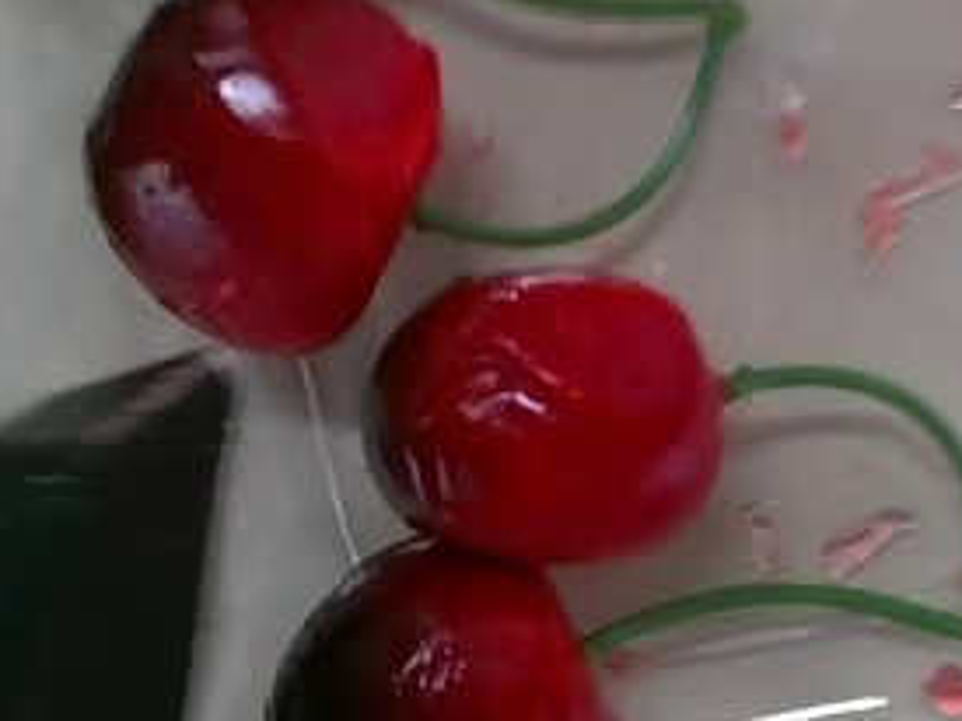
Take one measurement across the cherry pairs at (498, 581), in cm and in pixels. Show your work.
Actual span ≈ 6.5 cm
Opposite edges: (274, 695), (889, 383)
Span in the image = √((889 − 274)² + (695 − 383)²) = 690 px
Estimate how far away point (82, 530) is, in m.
0.07
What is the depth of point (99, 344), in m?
0.14
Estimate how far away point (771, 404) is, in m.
0.13
